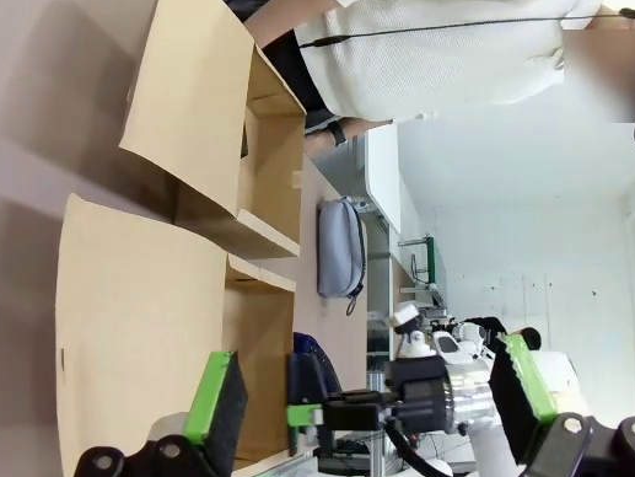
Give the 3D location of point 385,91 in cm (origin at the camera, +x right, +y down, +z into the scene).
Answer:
(13.8, -30.5, 88.5)

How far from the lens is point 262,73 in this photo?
0.608m

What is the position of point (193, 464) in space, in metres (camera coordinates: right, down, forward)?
(-0.029, 0.052, 0.092)

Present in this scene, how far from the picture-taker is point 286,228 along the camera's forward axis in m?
0.660

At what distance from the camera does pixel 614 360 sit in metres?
3.087

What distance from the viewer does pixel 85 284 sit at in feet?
0.923

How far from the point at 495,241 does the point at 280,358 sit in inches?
141.24

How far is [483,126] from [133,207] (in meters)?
3.012

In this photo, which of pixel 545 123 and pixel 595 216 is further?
pixel 595 216

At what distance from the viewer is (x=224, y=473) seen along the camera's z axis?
0.108 m

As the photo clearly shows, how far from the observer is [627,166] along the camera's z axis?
10.221 feet

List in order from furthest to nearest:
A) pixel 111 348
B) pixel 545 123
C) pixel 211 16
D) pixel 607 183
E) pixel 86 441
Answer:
1. pixel 607 183
2. pixel 545 123
3. pixel 211 16
4. pixel 111 348
5. pixel 86 441

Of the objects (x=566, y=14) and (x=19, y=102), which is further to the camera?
(x=566, y=14)

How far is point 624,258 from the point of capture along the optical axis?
3.348 meters

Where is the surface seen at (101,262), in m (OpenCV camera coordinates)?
(-0.156, 0.017, 0.296)

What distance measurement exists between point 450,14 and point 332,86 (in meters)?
0.301

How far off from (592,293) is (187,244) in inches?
153.97

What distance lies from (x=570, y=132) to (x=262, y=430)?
3243mm

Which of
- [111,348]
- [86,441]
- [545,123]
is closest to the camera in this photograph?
[86,441]

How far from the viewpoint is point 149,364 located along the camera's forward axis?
32.7cm

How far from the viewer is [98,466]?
0.089m

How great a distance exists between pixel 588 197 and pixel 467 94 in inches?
136.35

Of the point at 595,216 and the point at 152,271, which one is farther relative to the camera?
the point at 595,216
